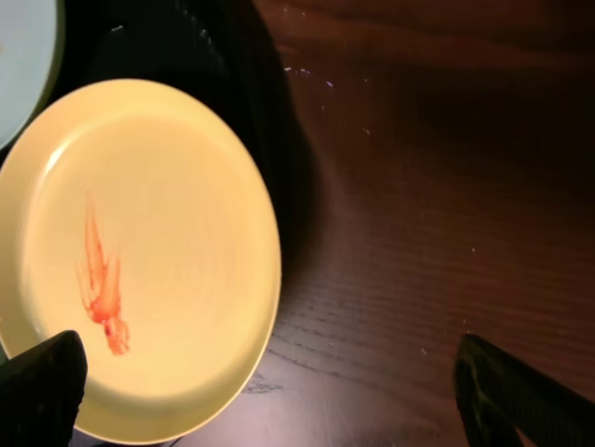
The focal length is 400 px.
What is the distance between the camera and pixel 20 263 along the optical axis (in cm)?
22.8

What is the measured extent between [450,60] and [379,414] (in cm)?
18.5

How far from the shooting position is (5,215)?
0.219 m

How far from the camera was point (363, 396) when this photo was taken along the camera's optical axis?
0.218 metres

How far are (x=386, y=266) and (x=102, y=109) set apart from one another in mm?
169

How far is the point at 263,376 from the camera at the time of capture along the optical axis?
225mm

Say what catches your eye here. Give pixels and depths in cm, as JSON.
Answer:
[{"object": "yellow plate", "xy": [156, 236], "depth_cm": 21.2}]

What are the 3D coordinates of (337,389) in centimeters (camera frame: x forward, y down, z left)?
(22.0, 8.9, -2.1)

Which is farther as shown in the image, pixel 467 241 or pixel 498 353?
pixel 467 241

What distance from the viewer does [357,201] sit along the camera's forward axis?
0.213m

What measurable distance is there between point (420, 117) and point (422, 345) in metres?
0.116

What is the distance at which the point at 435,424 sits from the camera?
214 millimetres

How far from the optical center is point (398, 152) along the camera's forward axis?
8.24 inches

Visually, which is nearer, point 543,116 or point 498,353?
point 498,353

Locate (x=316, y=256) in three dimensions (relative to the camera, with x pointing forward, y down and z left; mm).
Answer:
(218, 18, -10)

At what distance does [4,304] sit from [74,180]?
86 millimetres

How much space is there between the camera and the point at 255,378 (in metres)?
0.226

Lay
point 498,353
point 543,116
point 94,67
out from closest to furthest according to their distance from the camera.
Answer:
1. point 498,353
2. point 543,116
3. point 94,67
